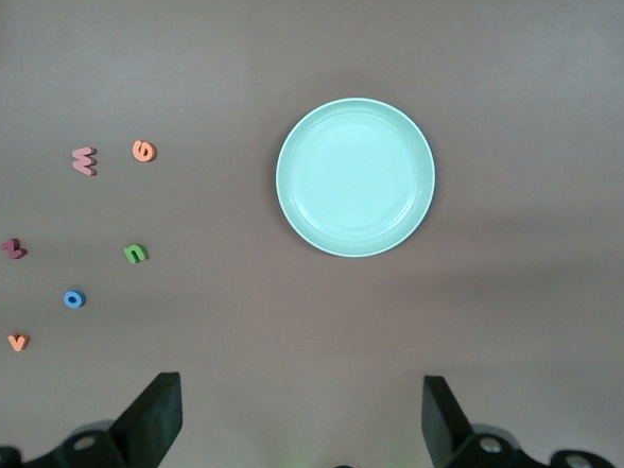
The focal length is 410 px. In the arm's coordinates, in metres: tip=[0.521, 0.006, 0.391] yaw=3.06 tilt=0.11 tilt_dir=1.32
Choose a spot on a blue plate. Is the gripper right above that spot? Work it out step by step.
Blue plate: pixel (354, 172)
Spot straight below the gripper: (326, 215)
Gap right in the image ≈ 0.038 m
Gap up in the image ≈ 0.055 m
Image right, in the arm's axes = (cos(yaw), sin(yaw)) = (cos(3.06), sin(3.06)) = (-0.997, 0.082)
Image up, in the arm's axes = (-sin(yaw), cos(yaw)) = (-0.082, -0.997)
Move = gap right · image right + gap up · image up = 0.038 · (-0.997, 0.082) + 0.055 · (-0.082, -0.997) = (-0.042, -0.052) m
Goal = tip + move = (0.521, 0.006) + (-0.042, -0.052) = (0.479, -0.046) m
Length of the move = √((-0.042)² + (-0.052)²) = 0.067 m
Lined up (within 0.02 m)? 0.067 ≥ 0.02, so no
